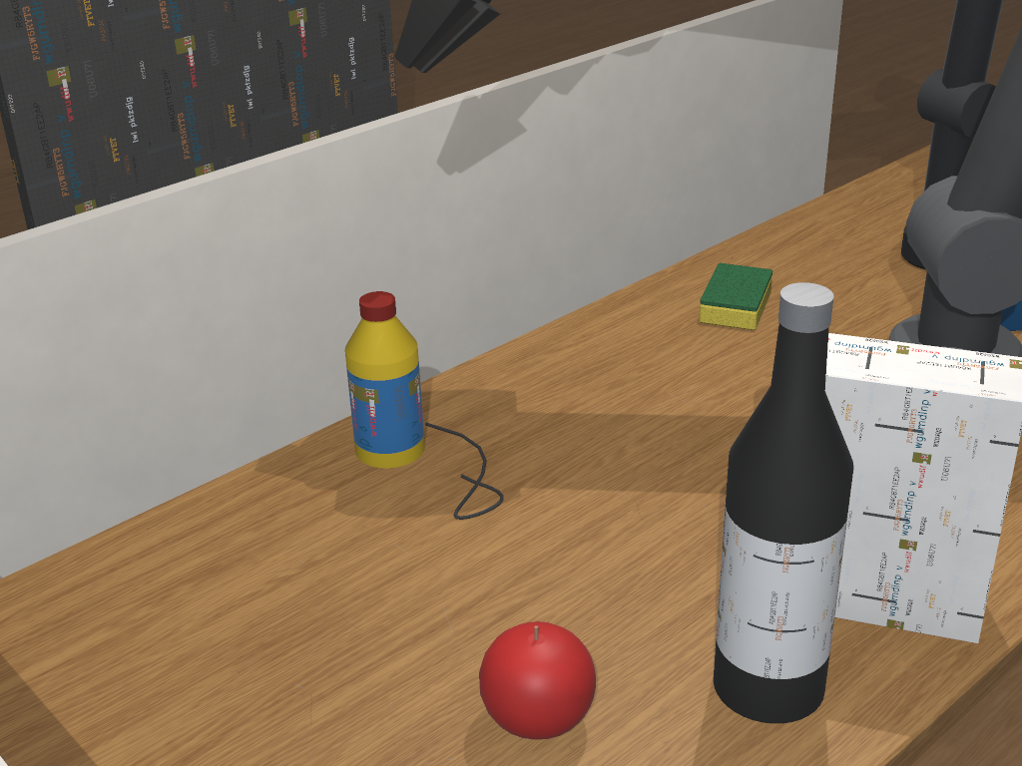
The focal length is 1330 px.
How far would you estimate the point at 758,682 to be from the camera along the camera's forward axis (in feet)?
2.86

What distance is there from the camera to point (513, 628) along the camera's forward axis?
2.879 ft

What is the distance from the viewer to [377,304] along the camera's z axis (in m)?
1.10

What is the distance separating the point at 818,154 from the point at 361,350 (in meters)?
1.22

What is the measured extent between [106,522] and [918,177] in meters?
1.06

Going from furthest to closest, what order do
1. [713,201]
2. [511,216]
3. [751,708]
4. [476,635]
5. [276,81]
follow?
1. [276,81]
2. [713,201]
3. [511,216]
4. [476,635]
5. [751,708]

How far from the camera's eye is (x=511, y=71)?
4510mm

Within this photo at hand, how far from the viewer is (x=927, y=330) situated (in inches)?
48.58

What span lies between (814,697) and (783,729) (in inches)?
1.18

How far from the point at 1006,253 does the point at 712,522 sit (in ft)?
1.17

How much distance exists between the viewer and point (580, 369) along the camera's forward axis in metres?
1.29

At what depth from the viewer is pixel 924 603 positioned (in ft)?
3.10

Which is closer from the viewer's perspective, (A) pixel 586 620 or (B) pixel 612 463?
(A) pixel 586 620

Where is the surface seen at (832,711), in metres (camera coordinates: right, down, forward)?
(0.216, 0.221, 0.896)

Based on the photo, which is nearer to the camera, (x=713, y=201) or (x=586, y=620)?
(x=586, y=620)

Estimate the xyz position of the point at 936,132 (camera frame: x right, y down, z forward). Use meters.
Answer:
(0.447, -0.263, 1.401)

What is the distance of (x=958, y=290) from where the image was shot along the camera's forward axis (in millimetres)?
1170

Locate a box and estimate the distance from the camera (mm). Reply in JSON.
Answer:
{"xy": [923, 479], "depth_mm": 895}
